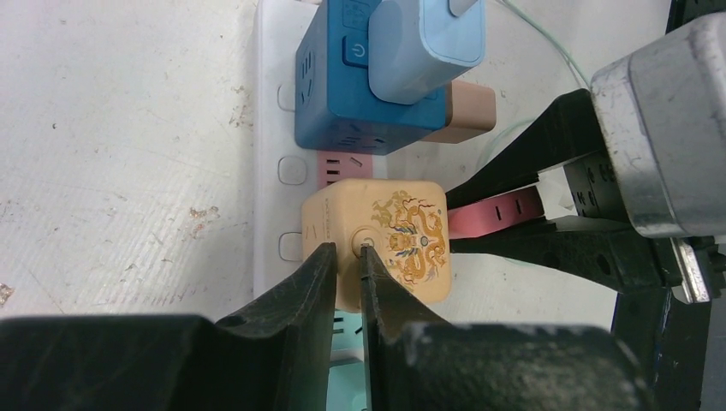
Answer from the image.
Of the point at x=631, y=290 and the point at x=496, y=186, the lower depth value goes to the point at x=631, y=290.
The image puts the point at x=348, y=48 at a depth of 15.7 centimeters.
The point at x=427, y=152 lies at roughly 27.4 centimeters from the camera.
The image puts the point at x=470, y=238 at a depth of 20.1 centimeters.
The camera's distance to the point at x=186, y=57 comes out to 21.9 centimeters.
The point at x=631, y=290 and the point at x=186, y=57 sit about 24.8 centimeters from each other.
